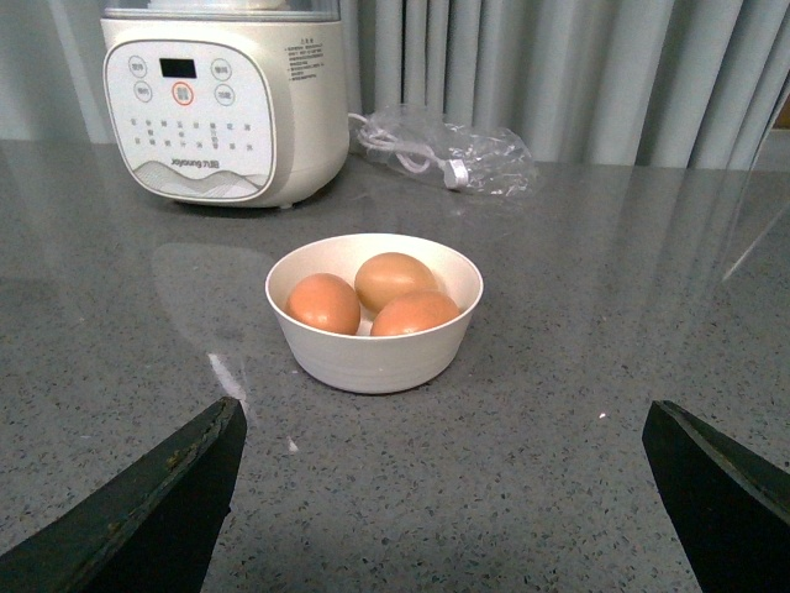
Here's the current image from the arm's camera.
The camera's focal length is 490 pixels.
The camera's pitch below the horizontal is 30°.
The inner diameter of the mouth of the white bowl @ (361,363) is 11 cm.
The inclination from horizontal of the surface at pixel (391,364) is 76°.
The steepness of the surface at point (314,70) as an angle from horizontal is 86°.
